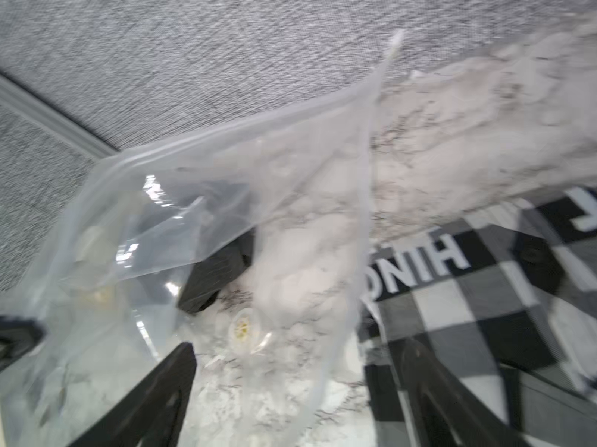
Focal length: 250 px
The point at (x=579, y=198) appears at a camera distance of 0.21 m.
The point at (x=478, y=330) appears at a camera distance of 0.21 m.
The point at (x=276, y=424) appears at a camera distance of 0.28 m.
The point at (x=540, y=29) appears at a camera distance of 0.30 m.
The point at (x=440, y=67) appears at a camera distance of 0.36 m.
